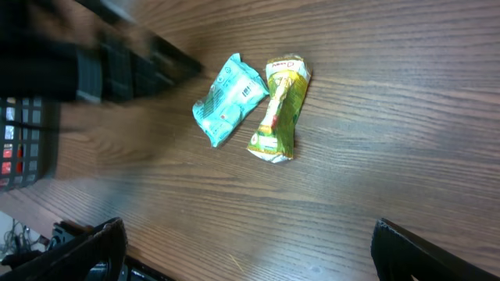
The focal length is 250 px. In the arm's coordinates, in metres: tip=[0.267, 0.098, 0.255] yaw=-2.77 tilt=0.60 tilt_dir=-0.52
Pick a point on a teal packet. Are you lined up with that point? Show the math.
Teal packet: pixel (238, 89)
Going straight down, the gripper lands at: (327, 171)
Error right in the image ~ -0.121 m
Error up in the image ~ 0.116 m
Image right, in the arm's axes = (cos(yaw), sin(yaw)) = (cos(-2.77), sin(-2.77)) = (-0.932, -0.363)
Image up, in the arm's axes = (-sin(yaw), cos(yaw)) = (0.363, -0.932)
Move = error right * image right + error up * image up = -0.121 * (-0.932, -0.363) + 0.116 * (0.363, -0.932) = (0.155, -0.064) m
New position = tip + move = (0.267, 0.098) + (0.155, -0.064) = (0.422, 0.034) m
Distance to move = sqrt(0.155**2 + (-0.064)**2) = 0.168 m
Lined up (within 0.02 m)? 0.168 >= 0.02, so no
